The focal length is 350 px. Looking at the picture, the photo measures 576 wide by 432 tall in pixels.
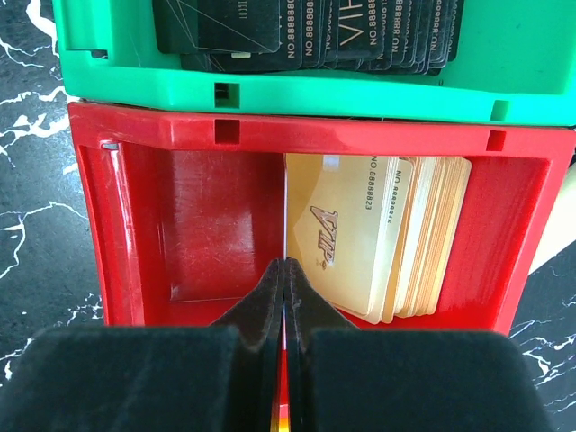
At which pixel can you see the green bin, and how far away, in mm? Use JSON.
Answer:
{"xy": [271, 90], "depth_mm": 98}

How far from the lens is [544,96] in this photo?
0.118 m

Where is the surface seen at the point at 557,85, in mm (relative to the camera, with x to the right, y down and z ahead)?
(93, -46, 121)

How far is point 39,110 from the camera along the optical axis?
155mm

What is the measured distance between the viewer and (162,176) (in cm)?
17.2

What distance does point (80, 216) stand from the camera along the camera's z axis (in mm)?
175

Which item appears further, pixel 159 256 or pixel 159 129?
pixel 159 256

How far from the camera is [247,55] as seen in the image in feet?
0.495

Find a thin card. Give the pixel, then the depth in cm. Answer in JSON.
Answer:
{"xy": [285, 207], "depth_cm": 18.5}

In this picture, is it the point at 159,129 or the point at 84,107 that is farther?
the point at 84,107

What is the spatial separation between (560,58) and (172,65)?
149 mm

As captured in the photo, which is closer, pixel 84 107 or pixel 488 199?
pixel 84 107

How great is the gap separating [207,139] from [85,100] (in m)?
0.061

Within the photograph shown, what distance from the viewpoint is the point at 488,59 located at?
5.91 inches

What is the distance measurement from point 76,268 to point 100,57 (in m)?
0.116

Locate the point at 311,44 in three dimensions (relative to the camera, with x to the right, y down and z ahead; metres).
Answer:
(0.010, -0.074, 0.149)

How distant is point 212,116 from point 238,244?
0.106 metres

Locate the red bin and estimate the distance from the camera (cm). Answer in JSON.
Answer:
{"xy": [208, 226], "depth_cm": 18.7}

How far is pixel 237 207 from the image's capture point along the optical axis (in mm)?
187

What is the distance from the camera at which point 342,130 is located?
0.105m
